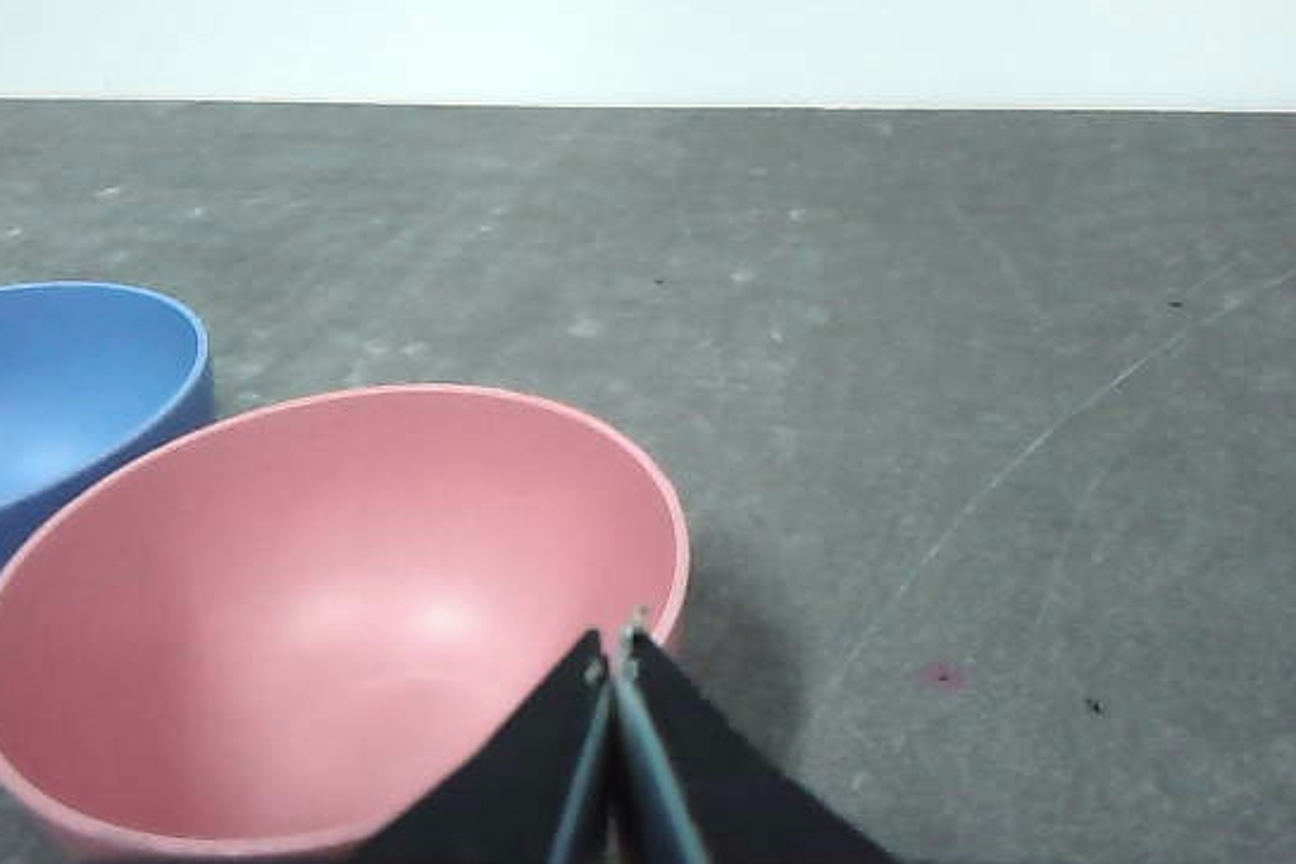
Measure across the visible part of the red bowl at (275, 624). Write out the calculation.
True size ≈ 14.9 cm
Opposite edges: (18, 799), (599, 421)
Apparent size = √((599 − 18)² + (799 − 421)²) = 693 px
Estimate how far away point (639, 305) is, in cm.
49.8
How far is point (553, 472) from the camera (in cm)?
28.7
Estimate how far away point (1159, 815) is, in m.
0.255
